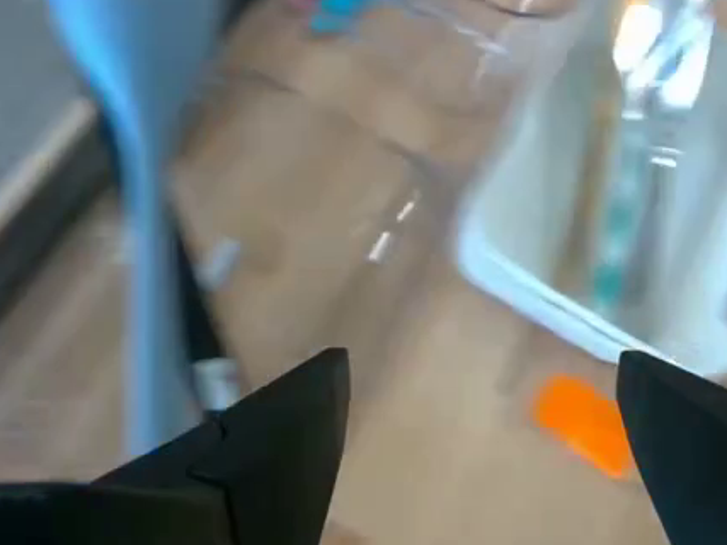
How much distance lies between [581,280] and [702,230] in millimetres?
85

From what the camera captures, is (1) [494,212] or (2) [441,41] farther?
(2) [441,41]

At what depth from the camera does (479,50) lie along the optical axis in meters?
0.327

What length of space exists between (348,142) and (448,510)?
0.204 m

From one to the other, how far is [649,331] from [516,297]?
0.083 m

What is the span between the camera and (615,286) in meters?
0.278

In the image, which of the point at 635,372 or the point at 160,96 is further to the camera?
the point at 160,96

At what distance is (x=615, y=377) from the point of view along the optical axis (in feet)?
0.950

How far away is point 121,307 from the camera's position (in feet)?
0.961

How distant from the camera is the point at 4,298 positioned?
0.962ft

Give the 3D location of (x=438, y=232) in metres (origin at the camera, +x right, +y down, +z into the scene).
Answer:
(0.042, -0.022, 0.305)

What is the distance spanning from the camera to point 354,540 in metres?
0.273

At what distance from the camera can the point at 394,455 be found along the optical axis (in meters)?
0.281

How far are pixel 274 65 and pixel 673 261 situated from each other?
254 mm

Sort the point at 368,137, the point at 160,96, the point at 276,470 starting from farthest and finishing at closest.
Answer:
the point at 368,137, the point at 160,96, the point at 276,470

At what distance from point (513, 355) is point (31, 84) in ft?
0.967

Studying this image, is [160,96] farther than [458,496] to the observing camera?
No

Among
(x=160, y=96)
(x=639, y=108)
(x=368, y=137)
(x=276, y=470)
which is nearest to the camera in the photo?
(x=276, y=470)

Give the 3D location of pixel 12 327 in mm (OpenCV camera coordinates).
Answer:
(-169, 27, 291)

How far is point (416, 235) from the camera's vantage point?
0.305 metres

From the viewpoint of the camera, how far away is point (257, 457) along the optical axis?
0.067 meters

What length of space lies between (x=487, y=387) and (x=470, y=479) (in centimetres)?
4.8

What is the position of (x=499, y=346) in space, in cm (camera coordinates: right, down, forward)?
(7.4, 4.0, 29.3)
